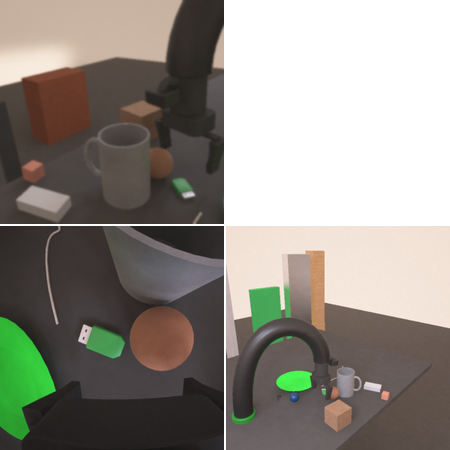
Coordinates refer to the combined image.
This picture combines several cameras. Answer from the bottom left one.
Operator: Please tell me the depth of the plug as seen from the camera.
Robot: roughly 5.9 inches
Operator: Is the plate left or right of the gripper, and by how much?
Robot: left by 6.8 inches
Operator: Align with the plug: left or right?
Robot: left
Operator: Give me the range from the camera to the plate.
Robot: roughly 6.3 inches
